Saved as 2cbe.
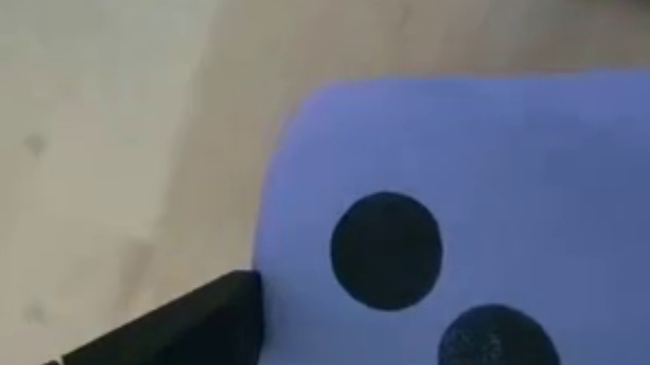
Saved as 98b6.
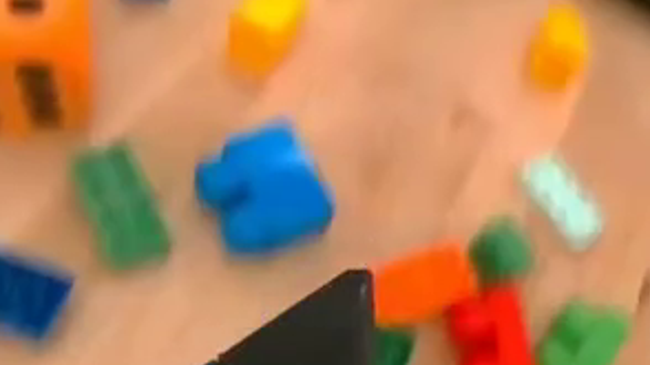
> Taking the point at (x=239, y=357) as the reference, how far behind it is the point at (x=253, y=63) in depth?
~39.4 cm.
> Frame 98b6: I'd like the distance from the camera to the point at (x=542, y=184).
~47.2 cm.
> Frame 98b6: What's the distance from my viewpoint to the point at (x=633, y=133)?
~52.4 cm.
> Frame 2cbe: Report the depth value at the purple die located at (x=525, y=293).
~9.7 cm.
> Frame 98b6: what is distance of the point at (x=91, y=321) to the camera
~38.0 cm.
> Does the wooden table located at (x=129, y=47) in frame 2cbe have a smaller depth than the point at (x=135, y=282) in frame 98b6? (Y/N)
Y.
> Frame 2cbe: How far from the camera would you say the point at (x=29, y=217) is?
~20.7 cm.
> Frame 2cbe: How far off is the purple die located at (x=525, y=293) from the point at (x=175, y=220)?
~12.0 cm.
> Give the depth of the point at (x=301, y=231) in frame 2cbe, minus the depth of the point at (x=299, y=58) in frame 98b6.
-38.2 cm.
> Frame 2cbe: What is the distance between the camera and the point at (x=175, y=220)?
~19.7 cm.
